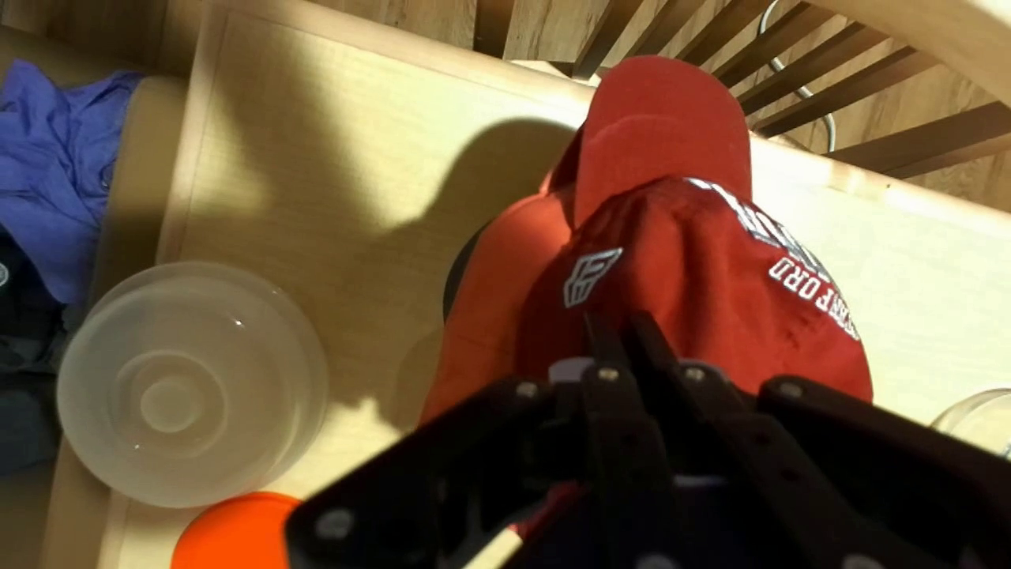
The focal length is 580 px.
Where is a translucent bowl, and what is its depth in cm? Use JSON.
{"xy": [191, 386], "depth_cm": 42.2}
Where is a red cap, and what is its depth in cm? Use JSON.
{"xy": [640, 234], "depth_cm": 19.0}
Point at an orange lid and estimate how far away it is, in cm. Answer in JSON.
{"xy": [233, 538], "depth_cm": 48.7}
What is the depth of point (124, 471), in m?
0.431
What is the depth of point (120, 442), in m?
0.427
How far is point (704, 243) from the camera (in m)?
0.188
